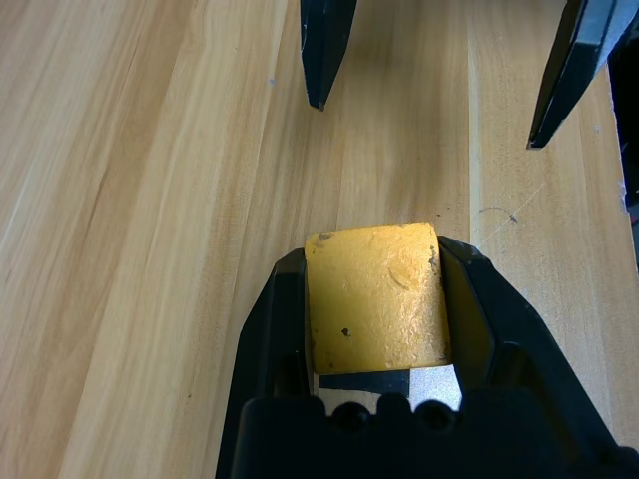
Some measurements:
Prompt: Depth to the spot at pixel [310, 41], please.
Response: 5.8 in

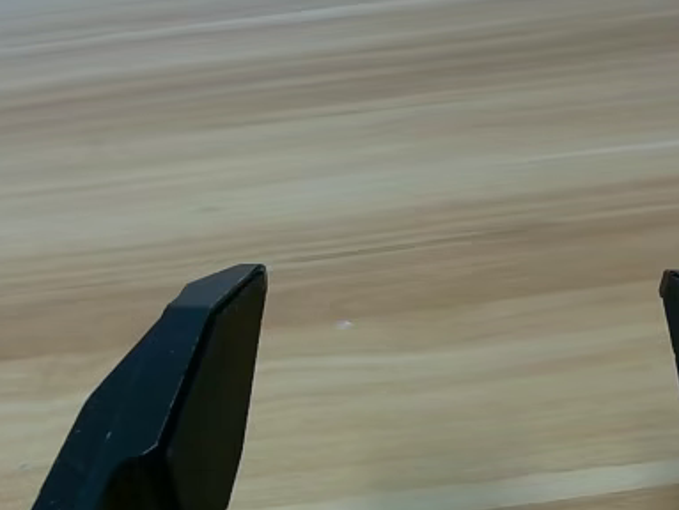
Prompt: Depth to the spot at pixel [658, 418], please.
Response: 7.3 in

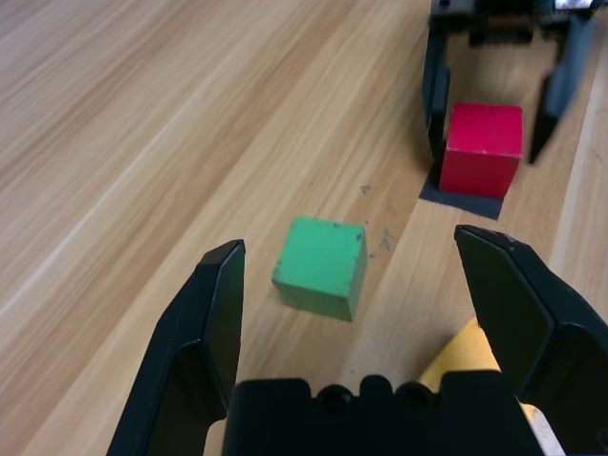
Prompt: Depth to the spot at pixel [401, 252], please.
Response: 9.2 in

